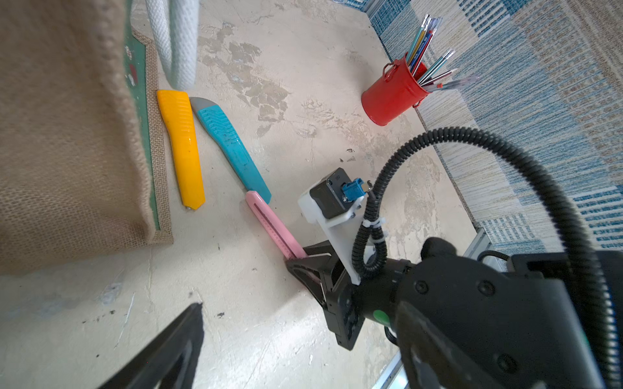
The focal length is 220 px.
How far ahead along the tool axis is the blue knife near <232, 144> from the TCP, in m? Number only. 0.217
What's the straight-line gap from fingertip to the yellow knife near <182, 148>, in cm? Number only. 23.5
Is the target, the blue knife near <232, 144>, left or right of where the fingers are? left
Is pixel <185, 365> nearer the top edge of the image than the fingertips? no
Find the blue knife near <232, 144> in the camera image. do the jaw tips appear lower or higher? lower
